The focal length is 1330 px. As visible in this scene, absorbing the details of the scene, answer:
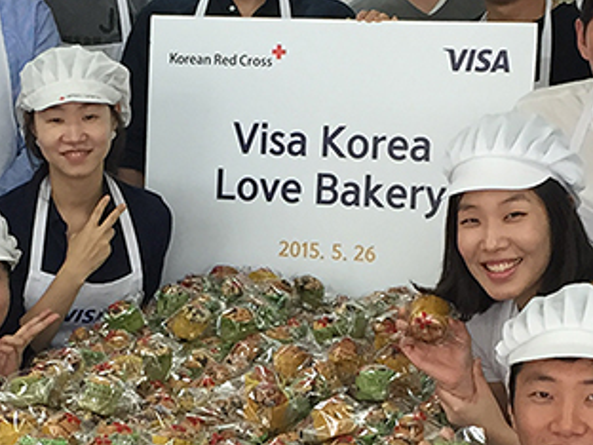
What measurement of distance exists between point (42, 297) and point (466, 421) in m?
1.09

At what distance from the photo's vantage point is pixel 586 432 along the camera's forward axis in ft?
5.86

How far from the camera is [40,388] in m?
2.24

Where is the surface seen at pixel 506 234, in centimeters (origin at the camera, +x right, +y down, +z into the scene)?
(36, 2, 227)

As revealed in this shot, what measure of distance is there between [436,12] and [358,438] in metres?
2.14

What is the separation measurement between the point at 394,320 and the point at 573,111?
0.60 meters

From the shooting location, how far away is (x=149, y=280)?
9.96 ft

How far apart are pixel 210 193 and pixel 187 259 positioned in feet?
0.54

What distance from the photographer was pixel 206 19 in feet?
10.2

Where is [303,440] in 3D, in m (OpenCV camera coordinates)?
(0.01, 0.35, 2.13)

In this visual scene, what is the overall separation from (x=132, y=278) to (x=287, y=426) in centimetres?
87

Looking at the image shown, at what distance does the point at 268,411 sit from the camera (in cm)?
218

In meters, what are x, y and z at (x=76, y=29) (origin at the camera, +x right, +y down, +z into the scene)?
(-0.64, -0.56, 3.95)

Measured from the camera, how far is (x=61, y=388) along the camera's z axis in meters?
2.31

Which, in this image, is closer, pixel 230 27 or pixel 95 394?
pixel 95 394

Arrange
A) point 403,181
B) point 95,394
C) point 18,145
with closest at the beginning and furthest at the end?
1. point 95,394
2. point 403,181
3. point 18,145

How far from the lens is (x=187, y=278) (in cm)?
296

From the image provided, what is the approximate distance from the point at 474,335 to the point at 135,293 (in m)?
0.85

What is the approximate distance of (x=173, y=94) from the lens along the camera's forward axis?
3127mm

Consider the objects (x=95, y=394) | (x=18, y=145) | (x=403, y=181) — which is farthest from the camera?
(x=18, y=145)

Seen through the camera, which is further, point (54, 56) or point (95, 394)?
point (54, 56)

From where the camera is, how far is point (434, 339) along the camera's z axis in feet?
7.55

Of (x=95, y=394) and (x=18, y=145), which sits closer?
(x=95, y=394)
